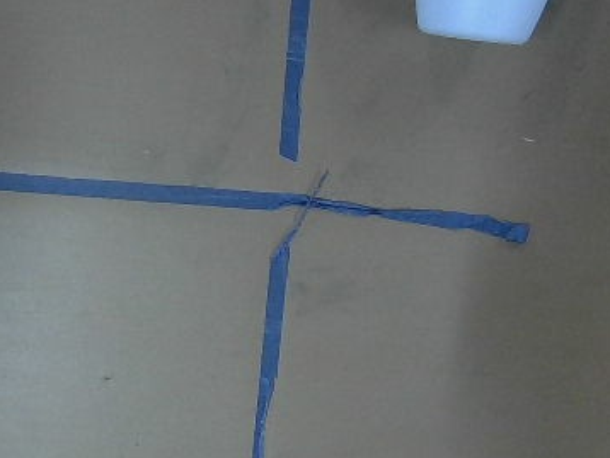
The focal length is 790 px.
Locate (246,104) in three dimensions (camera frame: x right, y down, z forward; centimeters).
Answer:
(-3.2, -6.7, 43.0)

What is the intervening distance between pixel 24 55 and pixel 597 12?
0.306m

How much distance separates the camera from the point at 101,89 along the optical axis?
423mm

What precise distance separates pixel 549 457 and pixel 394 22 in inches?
10.39

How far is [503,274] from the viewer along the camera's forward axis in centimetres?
45.3

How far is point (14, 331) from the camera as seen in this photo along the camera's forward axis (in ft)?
1.433

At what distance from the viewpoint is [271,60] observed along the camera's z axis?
0.428 meters

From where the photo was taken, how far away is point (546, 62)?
0.440 metres

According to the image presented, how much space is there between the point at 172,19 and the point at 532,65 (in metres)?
0.194

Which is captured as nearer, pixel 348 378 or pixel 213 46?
pixel 213 46

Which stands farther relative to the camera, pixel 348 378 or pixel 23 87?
pixel 348 378

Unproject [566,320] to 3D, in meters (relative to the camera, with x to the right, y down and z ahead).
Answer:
(0.147, 0.052, 0.459)

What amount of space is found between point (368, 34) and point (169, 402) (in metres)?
0.233

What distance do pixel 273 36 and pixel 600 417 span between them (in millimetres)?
286

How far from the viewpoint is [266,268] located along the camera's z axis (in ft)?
1.452

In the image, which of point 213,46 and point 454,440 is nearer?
point 213,46

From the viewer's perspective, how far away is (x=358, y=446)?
1.513 feet

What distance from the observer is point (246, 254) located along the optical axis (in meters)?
0.441

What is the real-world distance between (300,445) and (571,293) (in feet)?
0.578

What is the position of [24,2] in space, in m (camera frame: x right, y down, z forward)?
(-0.148, -0.120, 0.414)

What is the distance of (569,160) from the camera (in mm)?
447
